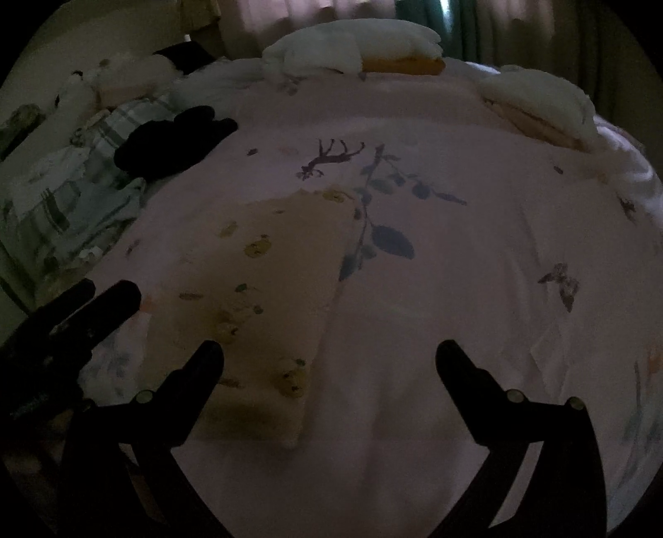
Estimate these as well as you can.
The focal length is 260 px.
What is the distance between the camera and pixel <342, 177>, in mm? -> 335 mm.
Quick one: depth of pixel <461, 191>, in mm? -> 278 mm.
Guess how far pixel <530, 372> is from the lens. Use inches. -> 5.3 in.
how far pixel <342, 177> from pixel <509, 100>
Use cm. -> 41.5 cm.
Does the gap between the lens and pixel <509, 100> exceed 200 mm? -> Yes.
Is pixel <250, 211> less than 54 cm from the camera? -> Yes.
